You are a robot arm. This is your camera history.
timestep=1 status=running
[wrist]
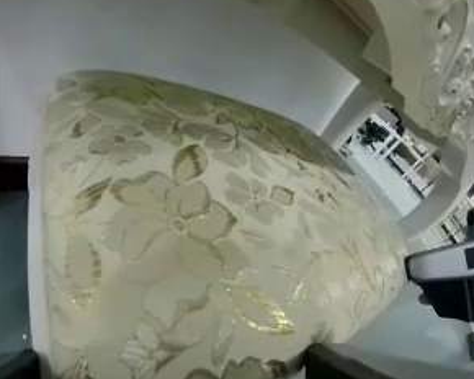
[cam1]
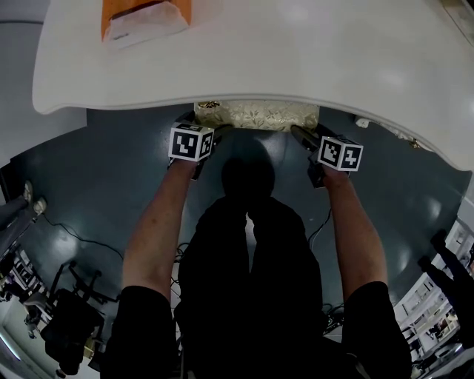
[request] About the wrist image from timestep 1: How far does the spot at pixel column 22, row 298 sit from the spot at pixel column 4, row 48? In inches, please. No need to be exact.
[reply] 19 inches or so.
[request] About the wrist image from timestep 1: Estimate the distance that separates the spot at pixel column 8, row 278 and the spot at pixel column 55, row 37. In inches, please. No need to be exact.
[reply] Approximately 19 inches.
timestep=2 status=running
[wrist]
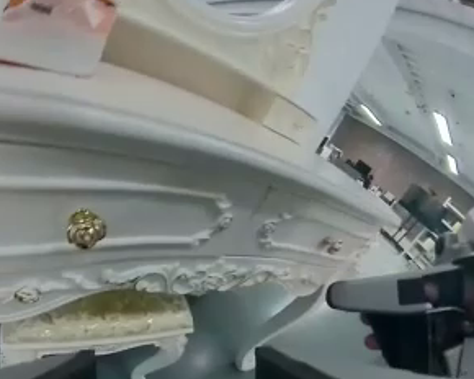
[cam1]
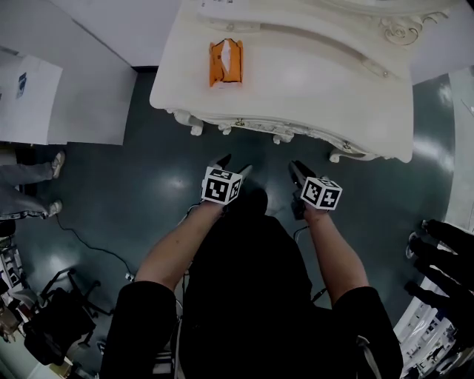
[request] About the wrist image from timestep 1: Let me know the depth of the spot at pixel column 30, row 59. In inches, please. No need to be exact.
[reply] Somewhere near 13 inches.
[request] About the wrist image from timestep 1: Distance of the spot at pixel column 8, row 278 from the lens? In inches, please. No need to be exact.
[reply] The spot at pixel column 8, row 278 sits about 14 inches away.
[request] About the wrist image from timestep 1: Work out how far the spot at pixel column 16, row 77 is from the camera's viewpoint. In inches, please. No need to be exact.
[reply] About 13 inches from the camera.
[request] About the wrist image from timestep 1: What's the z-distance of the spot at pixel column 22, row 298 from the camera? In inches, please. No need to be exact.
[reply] Looks like 13 inches.
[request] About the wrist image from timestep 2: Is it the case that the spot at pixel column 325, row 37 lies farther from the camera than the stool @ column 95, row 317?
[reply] yes
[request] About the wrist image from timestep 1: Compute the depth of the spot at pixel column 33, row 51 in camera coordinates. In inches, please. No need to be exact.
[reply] It's 13 inches away.
